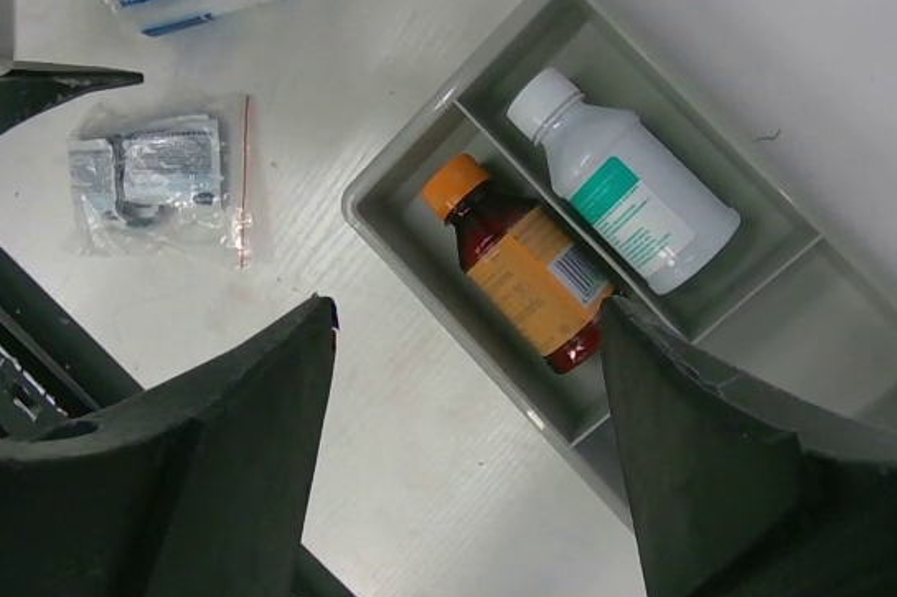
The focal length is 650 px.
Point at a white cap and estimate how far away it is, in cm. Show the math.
Pixel: (549, 89)
Opposite edges: (518, 127), (566, 79)
Apparent size = √((566 − 518)² + (127 − 79)²) = 68 px
Real size ≈ 2.7 cm
Distance from the camera = focal length × real size / apparent size = 650 × 2.7 / 68 = 25.8 cm
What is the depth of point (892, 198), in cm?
26.7
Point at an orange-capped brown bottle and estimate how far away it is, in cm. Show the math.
Pixel: (528, 266)
Opposite edges: (484, 291), (556, 225)
Apparent size = √((556 − 484)² + (291 − 225)²) = 98 px
Real size ≈ 4.0 cm
Distance from the camera = focal length × real size / apparent size = 650 × 4.0 / 98 = 26.5 cm
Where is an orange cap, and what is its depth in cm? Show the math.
Pixel: (462, 175)
Opposite edges: (430, 205), (477, 161)
Apparent size = √((477 − 430)² + (205 − 161)²) = 64 px
Real size ≈ 2.8 cm
Distance from the camera = focal length × real size / apparent size = 650 × 2.8 / 64 = 28.4 cm
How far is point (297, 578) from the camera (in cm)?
36.5
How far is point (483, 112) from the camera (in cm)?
28.4
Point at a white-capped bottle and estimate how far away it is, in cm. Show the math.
Pixel: (666, 225)
Opposite edges: (528, 84), (706, 263)
Apparent size = √((706 − 528)² + (263 − 84)²) = 252 px
Real size ≈ 9.9 cm
Distance from the camera = focal length × real size / apparent size = 650 × 9.9 / 252 = 25.5 cm
